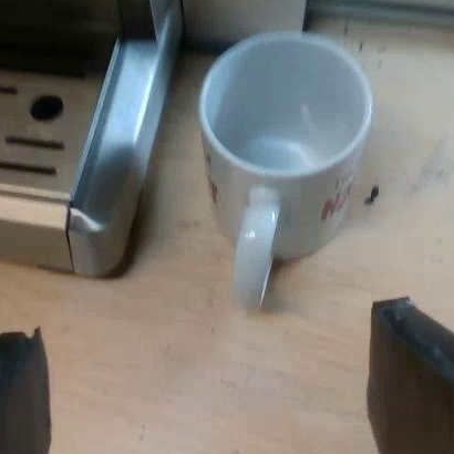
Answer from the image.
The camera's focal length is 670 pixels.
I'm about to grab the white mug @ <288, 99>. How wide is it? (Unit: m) 0.074
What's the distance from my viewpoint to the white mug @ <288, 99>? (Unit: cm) 37.2
